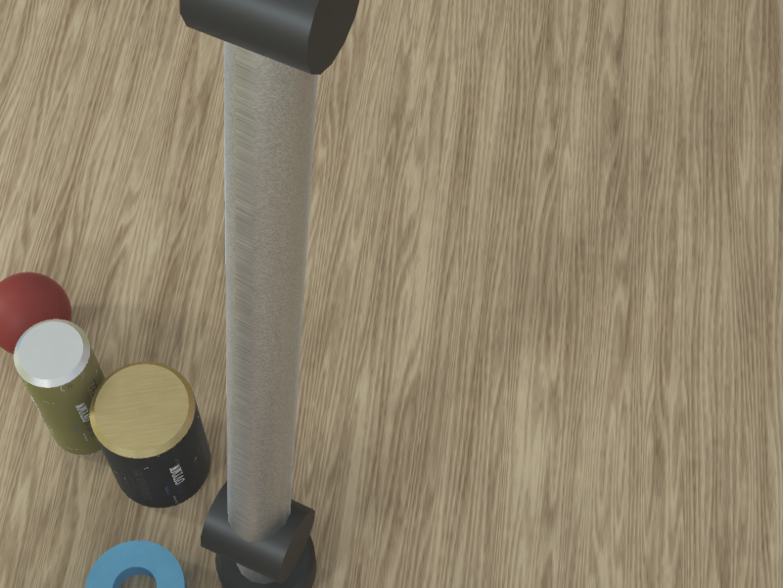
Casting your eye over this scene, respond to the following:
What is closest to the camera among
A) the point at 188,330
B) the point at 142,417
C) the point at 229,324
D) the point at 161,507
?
the point at 229,324

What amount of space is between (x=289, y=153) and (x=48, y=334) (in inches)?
15.64

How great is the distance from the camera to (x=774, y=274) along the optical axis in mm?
1149

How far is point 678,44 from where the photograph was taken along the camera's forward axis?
4.140ft

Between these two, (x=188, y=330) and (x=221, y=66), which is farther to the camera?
(x=221, y=66)

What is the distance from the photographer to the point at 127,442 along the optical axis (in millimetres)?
957

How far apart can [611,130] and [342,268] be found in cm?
27.2

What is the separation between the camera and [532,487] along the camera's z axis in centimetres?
105.9

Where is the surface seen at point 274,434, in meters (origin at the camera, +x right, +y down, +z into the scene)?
(-0.069, 0.083, 0.819)

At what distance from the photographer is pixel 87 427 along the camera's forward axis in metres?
1.026

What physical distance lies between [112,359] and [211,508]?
0.231 meters

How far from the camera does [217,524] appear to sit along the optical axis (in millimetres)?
923

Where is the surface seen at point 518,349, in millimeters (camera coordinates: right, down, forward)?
(102, 45, 1115)

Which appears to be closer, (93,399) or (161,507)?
(93,399)

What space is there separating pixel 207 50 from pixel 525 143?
301 mm

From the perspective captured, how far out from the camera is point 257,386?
777 mm

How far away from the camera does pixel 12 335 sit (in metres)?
1.061
